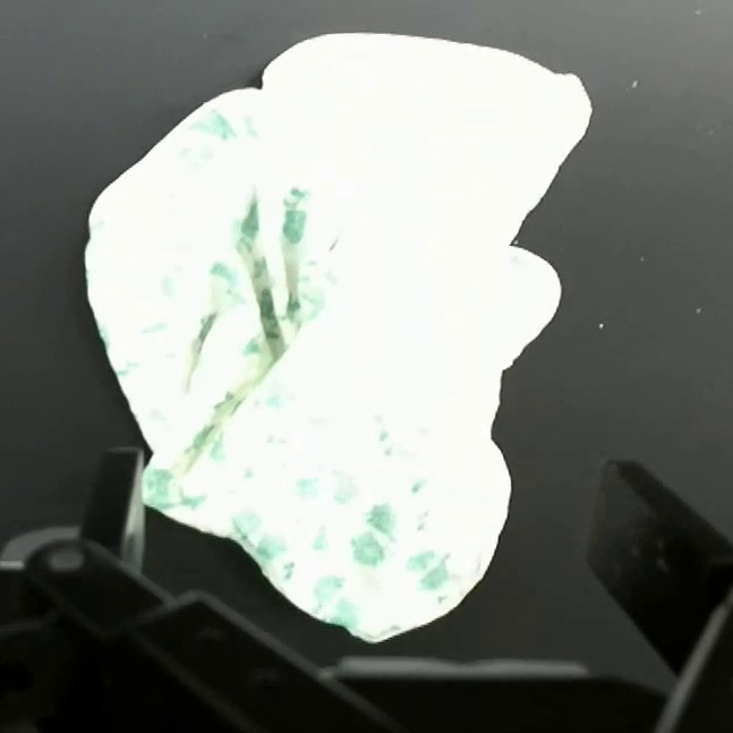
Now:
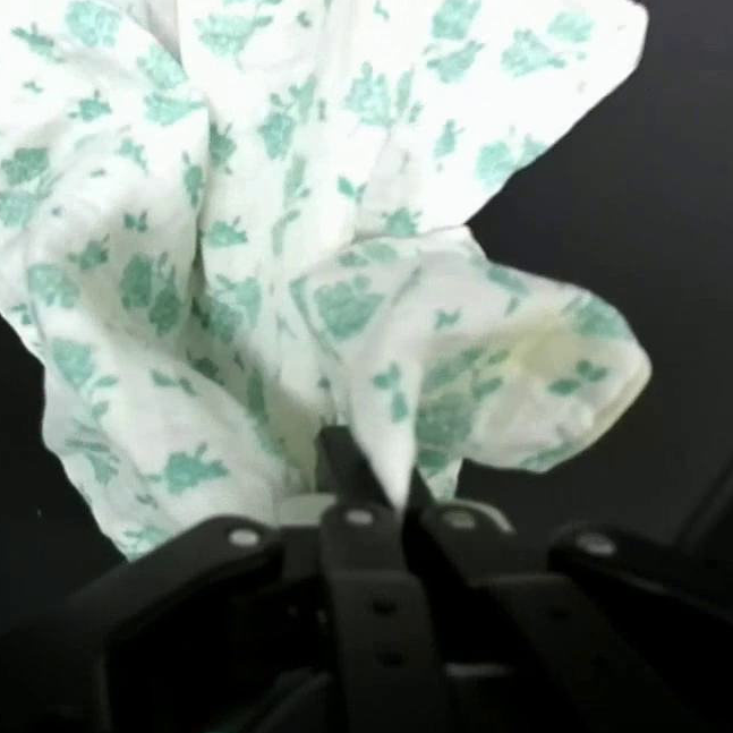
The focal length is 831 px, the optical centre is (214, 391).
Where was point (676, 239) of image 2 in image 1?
[590, 424]
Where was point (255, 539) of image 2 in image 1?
on the gripper
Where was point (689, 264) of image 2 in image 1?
[603, 440]
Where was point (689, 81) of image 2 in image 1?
[570, 317]
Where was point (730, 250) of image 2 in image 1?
[628, 425]
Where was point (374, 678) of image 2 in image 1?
on the gripper
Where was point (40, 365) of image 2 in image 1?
hidden
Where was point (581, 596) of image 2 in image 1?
on the gripper
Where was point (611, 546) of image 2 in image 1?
on the gripper
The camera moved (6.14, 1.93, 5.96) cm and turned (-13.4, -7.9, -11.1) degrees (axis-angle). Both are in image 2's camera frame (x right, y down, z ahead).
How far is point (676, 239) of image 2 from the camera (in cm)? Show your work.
In image 1: (590, 424)
Lens distortion: small
Without the rotation = (590, 424) rotated by (13.4, 7.9, 11.1) degrees = (746, 314)
Parallax in y = 314 − 239 = 75 px
Pixels from centre = 314 − 391 = -77 px
Depth = (focal length × move down − pixels from centre × move ahead) / parallax = (831 × 1.93 − (-77) × 5.96) / 75 = (1603.83 − (-458.92)) / 75 = 2062.75 / 75 = 27.5 cm
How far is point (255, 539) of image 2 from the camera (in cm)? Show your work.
In image 1: it moves with the camera, so can't triangulate
Estimated depth ≈ 12.0 cm
